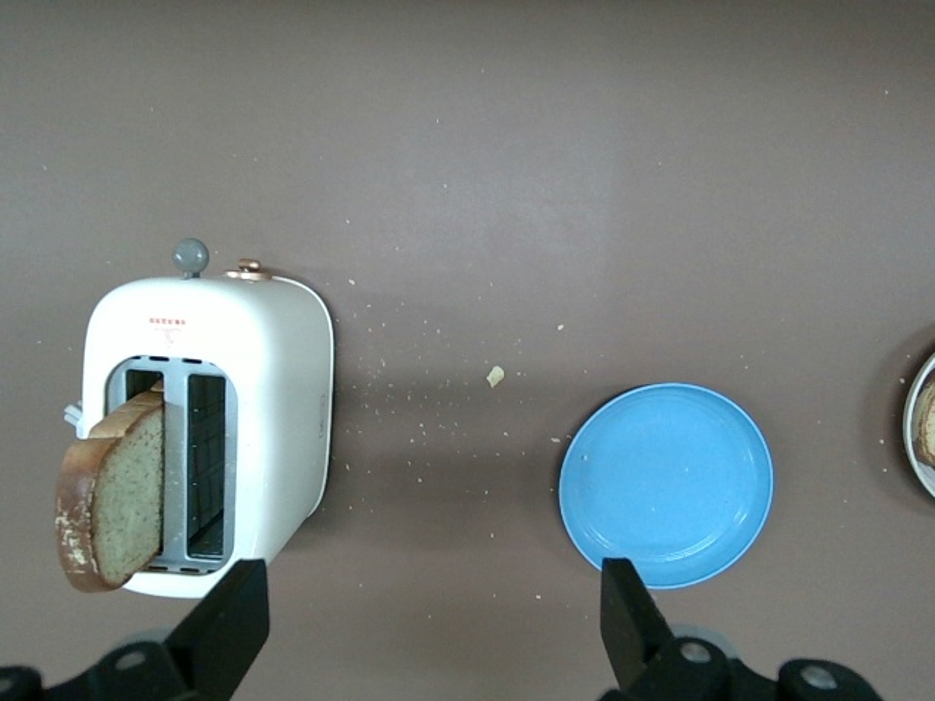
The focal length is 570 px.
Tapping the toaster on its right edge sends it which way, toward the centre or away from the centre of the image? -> Away from the centre.
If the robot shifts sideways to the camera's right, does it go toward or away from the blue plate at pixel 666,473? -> Toward.
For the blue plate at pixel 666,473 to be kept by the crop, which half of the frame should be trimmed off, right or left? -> Left.
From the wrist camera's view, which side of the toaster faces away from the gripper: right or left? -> Left.
